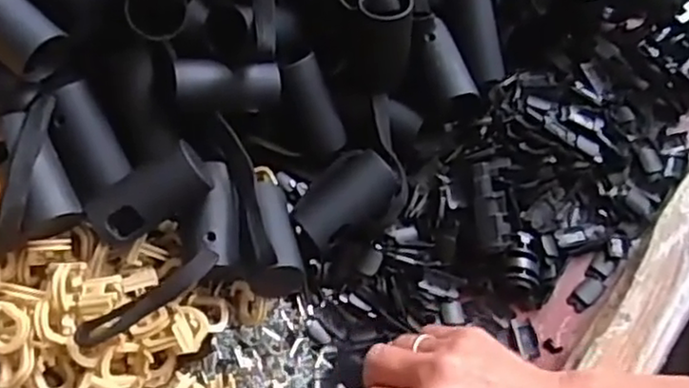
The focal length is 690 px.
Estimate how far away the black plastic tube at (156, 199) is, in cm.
36.6
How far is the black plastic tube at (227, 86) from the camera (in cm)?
39.8
